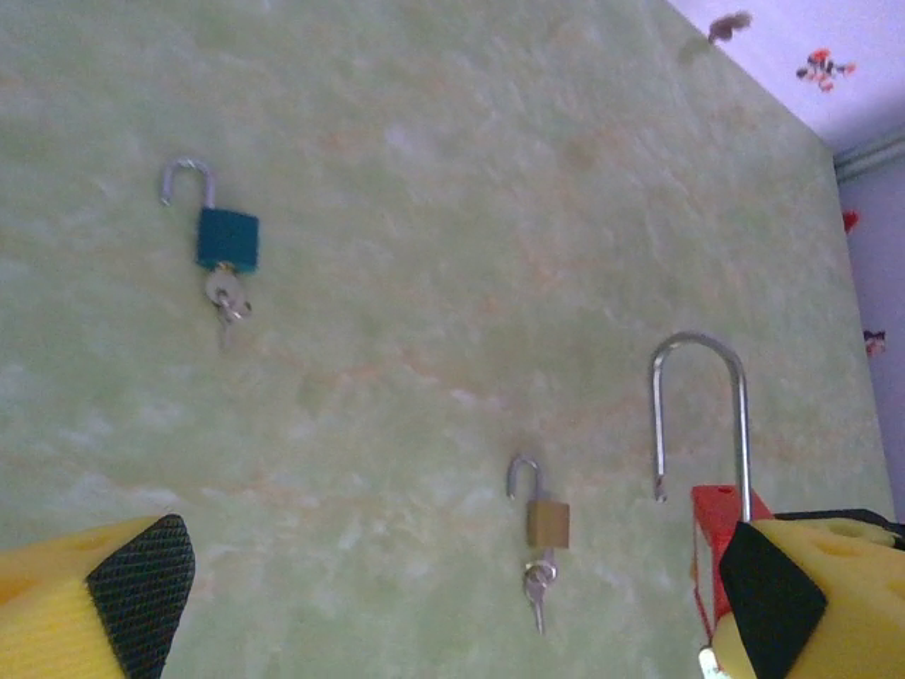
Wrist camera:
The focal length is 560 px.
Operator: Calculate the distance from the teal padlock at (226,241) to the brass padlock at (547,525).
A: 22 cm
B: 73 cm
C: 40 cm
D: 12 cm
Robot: A: 22 cm
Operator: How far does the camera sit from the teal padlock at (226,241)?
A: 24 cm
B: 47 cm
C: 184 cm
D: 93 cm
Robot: A: 24 cm
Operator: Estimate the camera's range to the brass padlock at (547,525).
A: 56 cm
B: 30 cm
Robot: B: 30 cm
